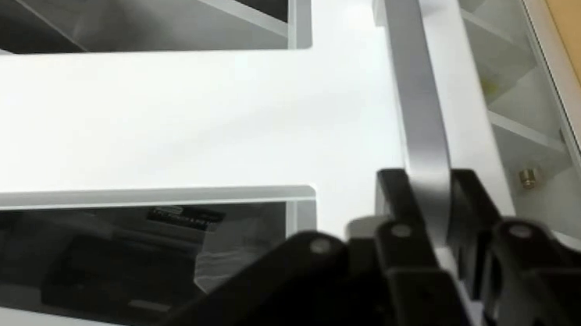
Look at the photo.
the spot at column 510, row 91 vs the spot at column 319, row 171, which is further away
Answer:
spot at column 510, row 91
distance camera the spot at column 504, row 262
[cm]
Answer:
11.9
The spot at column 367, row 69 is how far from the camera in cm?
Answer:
21.4
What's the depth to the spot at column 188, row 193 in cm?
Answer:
18.9
